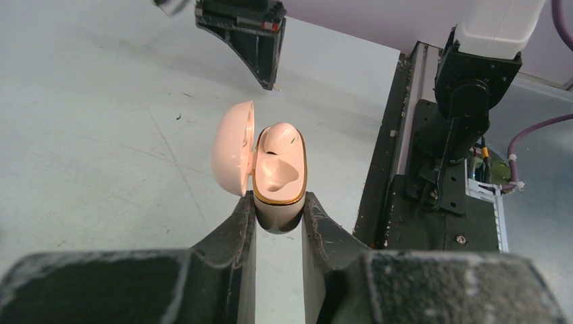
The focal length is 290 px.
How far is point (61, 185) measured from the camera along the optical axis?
0.965 ft

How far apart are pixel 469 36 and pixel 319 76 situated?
0.244 metres

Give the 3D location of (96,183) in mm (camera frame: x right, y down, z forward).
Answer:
(-201, 22, 301)

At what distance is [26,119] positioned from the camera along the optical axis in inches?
13.56

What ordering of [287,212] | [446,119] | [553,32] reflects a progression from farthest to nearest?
[553,32] → [446,119] → [287,212]

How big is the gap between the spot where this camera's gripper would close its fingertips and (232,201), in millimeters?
170

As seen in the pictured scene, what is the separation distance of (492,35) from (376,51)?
31.6 cm

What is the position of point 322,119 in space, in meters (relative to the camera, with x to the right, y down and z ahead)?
(0.048, -0.060, 0.409)

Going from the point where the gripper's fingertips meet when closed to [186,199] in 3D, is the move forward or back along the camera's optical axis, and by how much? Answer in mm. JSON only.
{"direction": "forward", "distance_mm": 153}

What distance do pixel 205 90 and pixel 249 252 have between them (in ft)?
1.207

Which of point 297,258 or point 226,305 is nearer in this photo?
point 226,305

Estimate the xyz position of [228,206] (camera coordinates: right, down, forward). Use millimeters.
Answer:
(-63, 46, 303)

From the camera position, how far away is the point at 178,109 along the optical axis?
1.266 ft

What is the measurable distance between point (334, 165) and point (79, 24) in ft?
1.622

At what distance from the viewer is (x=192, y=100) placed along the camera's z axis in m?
0.400

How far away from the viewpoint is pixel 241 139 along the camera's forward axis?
4.49 inches

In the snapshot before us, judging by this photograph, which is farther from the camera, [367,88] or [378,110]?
[367,88]

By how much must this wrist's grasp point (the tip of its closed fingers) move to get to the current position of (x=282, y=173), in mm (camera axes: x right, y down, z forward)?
(0, -13, -26)

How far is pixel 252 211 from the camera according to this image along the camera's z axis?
0.115 metres

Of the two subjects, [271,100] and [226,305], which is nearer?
[226,305]

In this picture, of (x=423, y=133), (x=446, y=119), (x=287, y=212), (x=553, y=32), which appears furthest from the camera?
(x=553, y=32)

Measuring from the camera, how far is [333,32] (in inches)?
22.86

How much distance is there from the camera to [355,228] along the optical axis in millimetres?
311

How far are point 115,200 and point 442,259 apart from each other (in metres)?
0.322

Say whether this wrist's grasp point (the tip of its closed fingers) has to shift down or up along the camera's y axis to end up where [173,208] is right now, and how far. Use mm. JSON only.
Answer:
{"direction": "down", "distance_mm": 29}

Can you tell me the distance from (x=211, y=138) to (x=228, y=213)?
0.109 metres

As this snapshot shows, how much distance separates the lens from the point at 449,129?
0.323m
